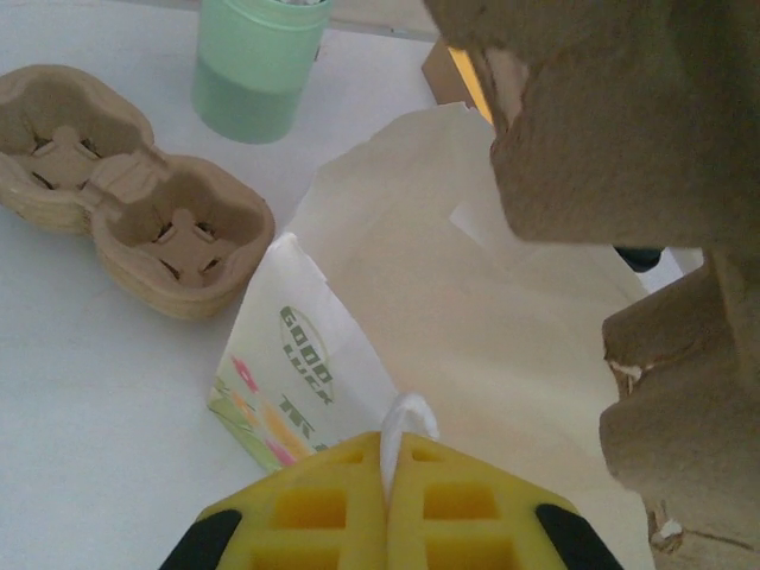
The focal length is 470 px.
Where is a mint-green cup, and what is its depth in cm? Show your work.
Pixel: (257, 44)
Edges: (197, 61), (307, 73)
Apparent size = √((307 - 197)² + (73 - 61)²) = 111 px
Physical size ≈ 9.6 cm
Distance from the camera = focal length · physical size / apparent size = 470 · 9.6 / 111 = 40.6 cm
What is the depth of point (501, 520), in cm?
6.1
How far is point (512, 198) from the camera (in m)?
0.09
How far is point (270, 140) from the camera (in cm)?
47.9
